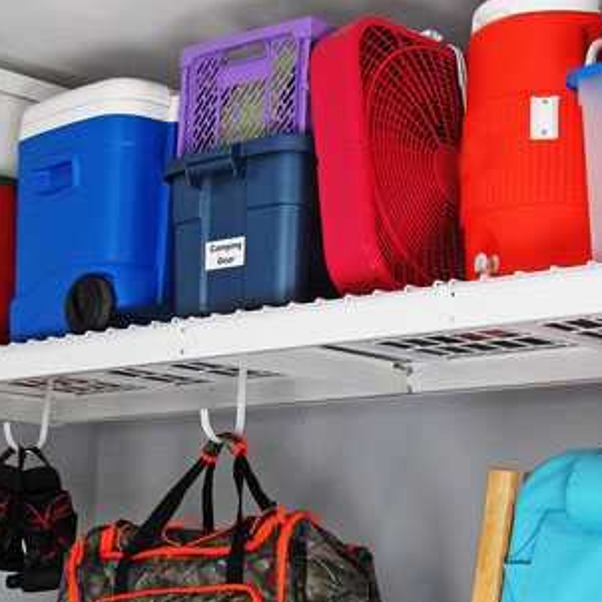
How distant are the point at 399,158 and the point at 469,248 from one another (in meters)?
0.23

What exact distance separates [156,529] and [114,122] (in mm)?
729

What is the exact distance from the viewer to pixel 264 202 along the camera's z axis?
210 centimetres

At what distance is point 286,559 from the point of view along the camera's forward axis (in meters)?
2.14

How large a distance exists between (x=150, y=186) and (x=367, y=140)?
0.54m

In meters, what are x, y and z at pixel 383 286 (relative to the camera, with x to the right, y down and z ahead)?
(0.13, -0.02, 1.96)

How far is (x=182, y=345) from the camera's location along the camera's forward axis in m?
2.13

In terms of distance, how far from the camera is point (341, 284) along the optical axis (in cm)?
199

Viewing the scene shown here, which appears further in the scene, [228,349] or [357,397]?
[357,397]

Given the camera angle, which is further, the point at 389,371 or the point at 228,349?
the point at 389,371

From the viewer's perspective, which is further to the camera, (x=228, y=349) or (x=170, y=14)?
(x=170, y=14)

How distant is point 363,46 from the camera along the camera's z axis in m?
2.01

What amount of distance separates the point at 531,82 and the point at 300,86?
1.36 ft

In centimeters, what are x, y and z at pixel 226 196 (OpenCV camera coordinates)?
(-12, -17, 217)

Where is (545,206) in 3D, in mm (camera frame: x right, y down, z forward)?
(341, -133, 1800)

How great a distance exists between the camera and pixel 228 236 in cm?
216

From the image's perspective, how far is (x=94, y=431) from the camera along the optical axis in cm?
326

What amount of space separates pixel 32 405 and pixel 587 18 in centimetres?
164

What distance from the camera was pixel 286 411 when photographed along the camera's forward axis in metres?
2.88

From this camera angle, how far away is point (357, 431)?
273cm

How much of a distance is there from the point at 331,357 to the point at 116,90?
0.62 meters
